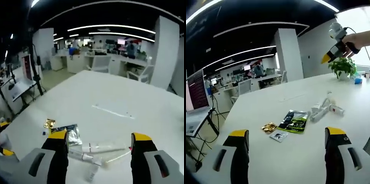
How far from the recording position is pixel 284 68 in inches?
117.15

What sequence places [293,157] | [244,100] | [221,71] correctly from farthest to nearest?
[221,71] > [244,100] > [293,157]

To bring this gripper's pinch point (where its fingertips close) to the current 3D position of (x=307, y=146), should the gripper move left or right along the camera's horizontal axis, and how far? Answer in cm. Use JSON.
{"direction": "right", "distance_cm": 7.9}

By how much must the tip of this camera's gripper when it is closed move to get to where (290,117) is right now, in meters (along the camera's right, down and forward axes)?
(0.047, 0.077, 0.267)

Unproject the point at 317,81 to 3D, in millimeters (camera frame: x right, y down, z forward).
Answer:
(509, -139, 966)

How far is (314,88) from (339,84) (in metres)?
0.309

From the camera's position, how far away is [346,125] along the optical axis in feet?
0.721

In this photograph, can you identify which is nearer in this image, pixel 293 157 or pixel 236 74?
pixel 293 157

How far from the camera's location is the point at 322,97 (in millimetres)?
521

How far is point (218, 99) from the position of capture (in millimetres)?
2059

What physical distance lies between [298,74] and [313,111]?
2.912m

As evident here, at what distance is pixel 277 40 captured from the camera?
9.402 ft

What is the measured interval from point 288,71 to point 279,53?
931 millimetres

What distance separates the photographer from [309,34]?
2.758m

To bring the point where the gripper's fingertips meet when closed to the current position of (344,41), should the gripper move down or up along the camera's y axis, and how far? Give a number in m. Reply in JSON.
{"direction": "up", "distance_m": 0.235}

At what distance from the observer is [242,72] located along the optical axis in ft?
16.320

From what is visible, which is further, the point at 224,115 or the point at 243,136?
the point at 224,115

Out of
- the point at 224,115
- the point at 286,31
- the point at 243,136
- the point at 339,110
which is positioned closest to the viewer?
the point at 243,136

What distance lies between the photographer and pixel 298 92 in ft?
2.361

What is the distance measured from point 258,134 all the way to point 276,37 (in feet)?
11.563

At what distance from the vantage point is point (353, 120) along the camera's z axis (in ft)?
0.728

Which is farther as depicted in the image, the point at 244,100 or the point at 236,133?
the point at 244,100

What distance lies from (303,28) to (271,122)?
402.0 centimetres

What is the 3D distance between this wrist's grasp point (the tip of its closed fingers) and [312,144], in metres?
0.184

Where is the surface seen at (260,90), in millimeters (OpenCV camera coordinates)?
(-243, -18, 1090)

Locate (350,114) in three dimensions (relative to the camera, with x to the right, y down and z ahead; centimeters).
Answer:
(34.7, 11.3, 26.1)

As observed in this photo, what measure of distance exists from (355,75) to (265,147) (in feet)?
4.019
